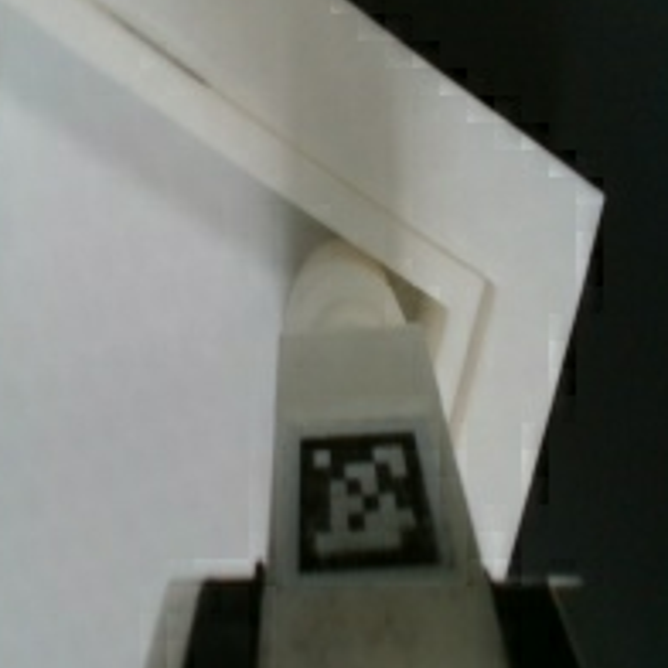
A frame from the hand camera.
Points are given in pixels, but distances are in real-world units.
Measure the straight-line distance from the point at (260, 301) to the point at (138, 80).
It's about 4.8 cm.
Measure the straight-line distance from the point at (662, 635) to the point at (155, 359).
It's about 16.8 cm.
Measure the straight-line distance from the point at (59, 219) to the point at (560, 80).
It's about 13.8 cm.
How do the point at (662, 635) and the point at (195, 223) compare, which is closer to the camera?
Going with the point at (195, 223).
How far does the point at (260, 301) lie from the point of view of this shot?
That's 15.1 cm.
